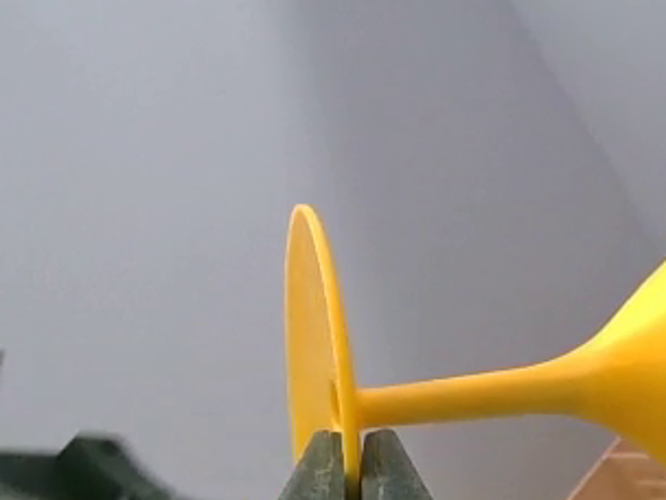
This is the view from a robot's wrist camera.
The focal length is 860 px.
What's the range from the camera to pixel (x=136, y=178)? -> 77.1 cm.
What's the range from the camera to pixel (x=502, y=99)? -> 86.6 cm.
What's the range from the camera to pixel (x=522, y=406)? -> 15.8 cm.
What's the range from the camera to pixel (x=559, y=283)? -> 87.4 cm.
What's the range from the camera to pixel (x=369, y=336)? -> 81.8 cm.
